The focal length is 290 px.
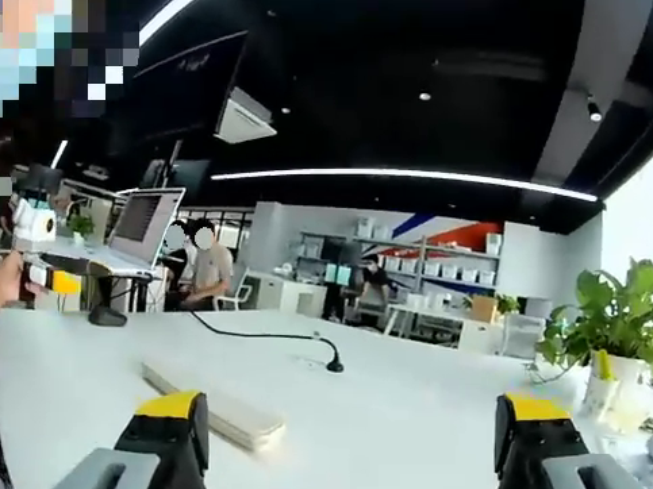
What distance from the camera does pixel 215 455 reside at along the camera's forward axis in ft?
0.692

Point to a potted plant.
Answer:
[614, 318]

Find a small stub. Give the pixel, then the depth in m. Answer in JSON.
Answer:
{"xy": [326, 362], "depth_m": 0.612}

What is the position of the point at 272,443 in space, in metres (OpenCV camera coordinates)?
(-0.067, 0.221, 0.259)

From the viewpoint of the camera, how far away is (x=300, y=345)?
0.741 meters

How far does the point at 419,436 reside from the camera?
1.007ft

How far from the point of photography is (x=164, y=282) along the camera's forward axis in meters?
1.971

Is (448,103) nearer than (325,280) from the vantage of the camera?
Yes

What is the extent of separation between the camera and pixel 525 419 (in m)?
0.066

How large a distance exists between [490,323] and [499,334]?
157 mm

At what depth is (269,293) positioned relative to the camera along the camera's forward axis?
3601mm

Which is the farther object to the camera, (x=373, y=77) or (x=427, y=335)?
(x=427, y=335)

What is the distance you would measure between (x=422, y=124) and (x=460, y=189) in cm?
209.0

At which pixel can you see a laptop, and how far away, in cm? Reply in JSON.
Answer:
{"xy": [141, 230], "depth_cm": 73.8}

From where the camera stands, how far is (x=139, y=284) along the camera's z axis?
789 millimetres

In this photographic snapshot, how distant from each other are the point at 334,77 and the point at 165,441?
3.081 m

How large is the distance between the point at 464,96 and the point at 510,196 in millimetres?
2849

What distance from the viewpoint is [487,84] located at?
6.714 ft

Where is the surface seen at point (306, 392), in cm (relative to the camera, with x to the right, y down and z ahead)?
(-3.8, 24.4, 42.8)

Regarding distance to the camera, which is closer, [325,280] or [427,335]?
[427,335]
